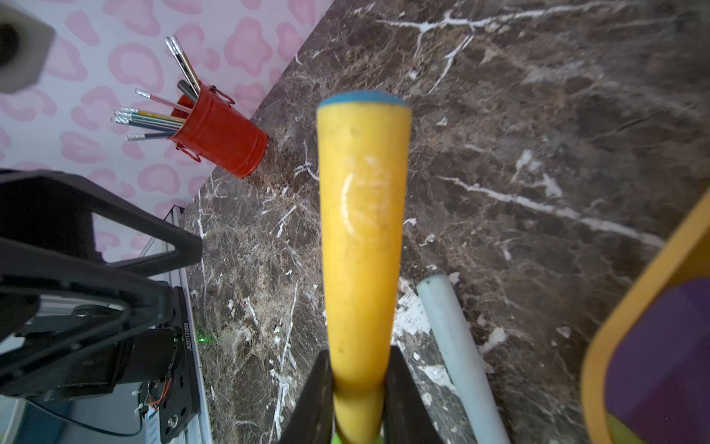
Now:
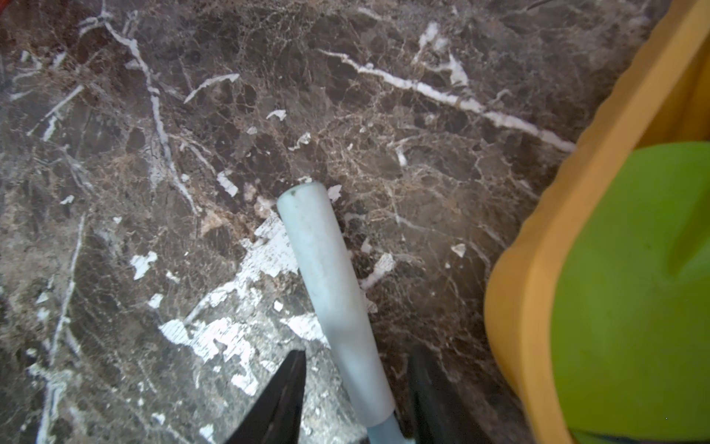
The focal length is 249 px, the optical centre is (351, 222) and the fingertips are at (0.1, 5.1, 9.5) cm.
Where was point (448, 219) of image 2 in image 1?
[551, 305]
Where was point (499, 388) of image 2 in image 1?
out of view
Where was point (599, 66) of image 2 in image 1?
[703, 174]
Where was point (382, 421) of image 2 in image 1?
out of view
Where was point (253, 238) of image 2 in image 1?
[397, 305]
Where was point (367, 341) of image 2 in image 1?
[486, 395]
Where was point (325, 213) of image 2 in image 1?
[449, 297]
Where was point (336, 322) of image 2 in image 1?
[461, 376]
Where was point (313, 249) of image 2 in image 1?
[443, 321]
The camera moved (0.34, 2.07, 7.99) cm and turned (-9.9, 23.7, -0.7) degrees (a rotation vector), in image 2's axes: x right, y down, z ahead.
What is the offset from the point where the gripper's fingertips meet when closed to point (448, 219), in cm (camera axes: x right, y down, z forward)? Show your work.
Same point in image 1: (551, 305)
Lens distortion: small
Corrected for the turn = (551, 305) rotated by (9.9, -23.7, 0.7) degrees = (414, 249)
Shift in x = 414 - 448 = -34 px
Pixels from centre = 414 - 351 = 63 px
Depth = (focal length * move right - pixels from centre * move ahead) / shift = (249 * 0.34 - 63 * 7.99) / (-34) = (84.66 - 503.37) / (-34) = -418.71 / (-34) = 12.3 cm
Right of the camera = (x - centre x) * depth / focal length = (448 - 351) * 12.3 / 249 = 4.8 cm
Down from the camera = (y - centre y) * depth / focal length = (219 - 222) * 12.3 / 249 = -0.1 cm
From the fingertips = (right, down, depth) - fingertips = (4.8, -0.1, 12.3) - (0.1, 5.1, 9.5) = (4.7, -5.2, 2.8) cm
Would closing now pinch that exact spot? no
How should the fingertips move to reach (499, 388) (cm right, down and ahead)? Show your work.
Same point in image 1: out of view, so can't triangulate
Depth ~ 11.1 cm
Right of the camera ~ 6.6 cm
Down from the camera ~ 6.9 cm
From the fingertips = (right, down, depth) - fingertips = (6.6, 6.9, 11.1) - (0.1, 5.1, 9.5) = (6.5, 1.8, 1.6) cm
Would closing now pinch that exact spot? no
